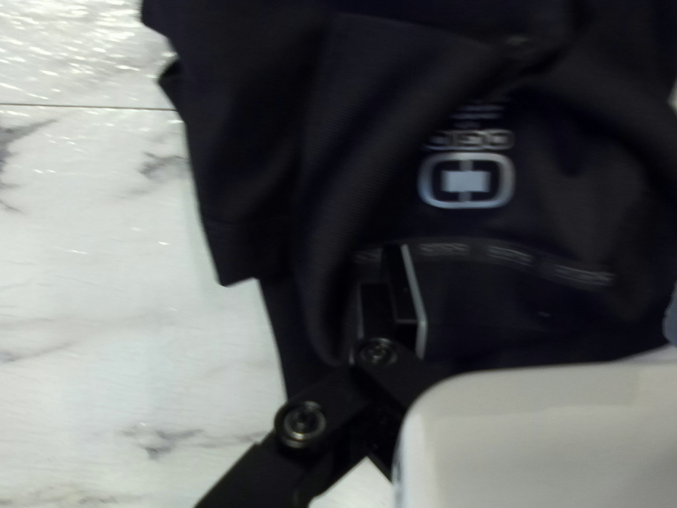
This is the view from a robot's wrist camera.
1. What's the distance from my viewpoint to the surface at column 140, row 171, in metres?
0.252m
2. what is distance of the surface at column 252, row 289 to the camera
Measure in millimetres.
273mm
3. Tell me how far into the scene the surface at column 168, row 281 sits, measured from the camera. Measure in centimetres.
27.1cm
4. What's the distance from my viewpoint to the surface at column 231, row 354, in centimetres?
28.6cm
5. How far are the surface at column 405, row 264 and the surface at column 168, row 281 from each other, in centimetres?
17.8cm
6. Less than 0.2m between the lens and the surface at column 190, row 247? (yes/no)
no
